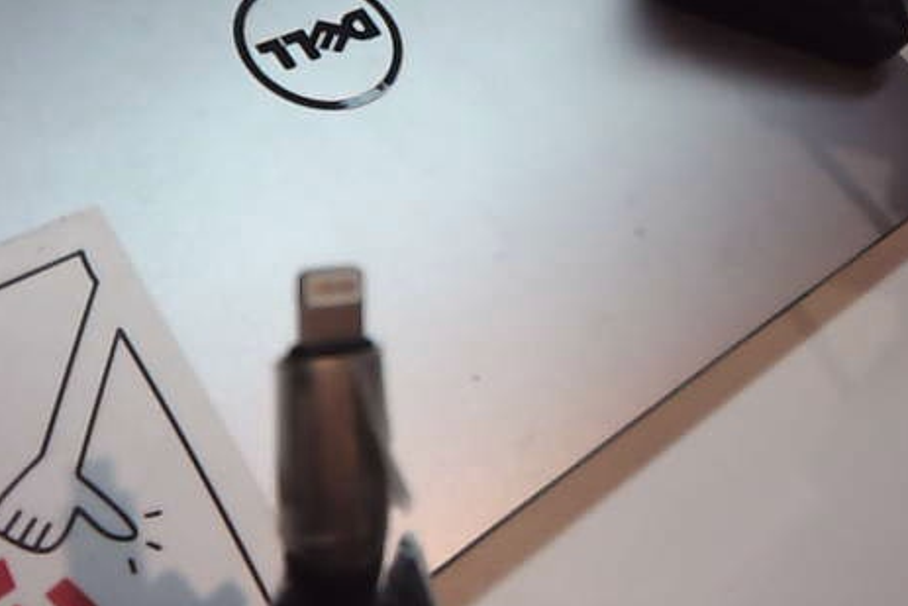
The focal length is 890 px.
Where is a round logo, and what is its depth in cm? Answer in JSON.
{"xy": [318, 40], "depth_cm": 21.4}
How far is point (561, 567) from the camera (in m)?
0.19
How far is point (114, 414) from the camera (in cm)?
16.2
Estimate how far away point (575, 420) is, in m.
0.19
